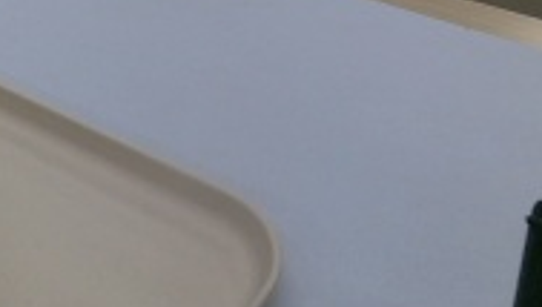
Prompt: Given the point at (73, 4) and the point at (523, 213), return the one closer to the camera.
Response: The point at (523, 213).

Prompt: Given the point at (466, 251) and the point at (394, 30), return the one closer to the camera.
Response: The point at (466, 251).

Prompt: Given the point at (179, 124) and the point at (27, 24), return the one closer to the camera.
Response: The point at (179, 124).

